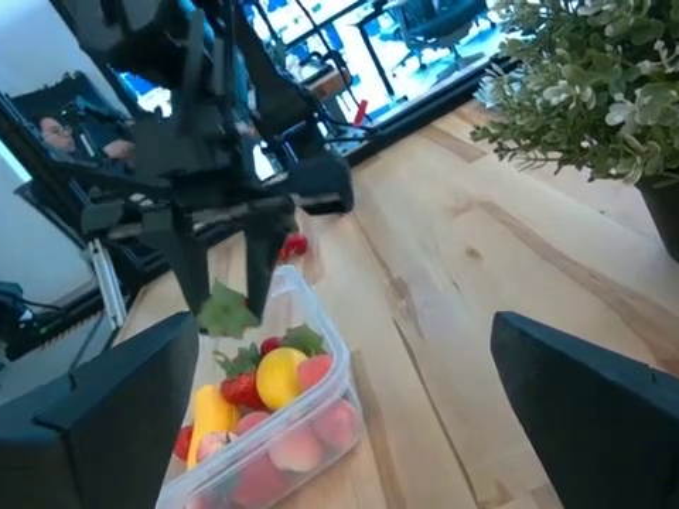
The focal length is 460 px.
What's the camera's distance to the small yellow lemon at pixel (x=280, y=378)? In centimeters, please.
32

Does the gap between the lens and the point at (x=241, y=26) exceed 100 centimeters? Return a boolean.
false

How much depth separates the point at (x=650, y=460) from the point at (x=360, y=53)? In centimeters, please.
341

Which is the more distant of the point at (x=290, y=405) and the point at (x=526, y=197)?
point at (x=526, y=197)

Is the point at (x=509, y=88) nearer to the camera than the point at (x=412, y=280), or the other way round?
point at (x=509, y=88)

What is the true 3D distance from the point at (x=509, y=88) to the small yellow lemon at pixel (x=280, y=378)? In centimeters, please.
23

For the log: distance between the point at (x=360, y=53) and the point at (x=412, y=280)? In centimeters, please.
345

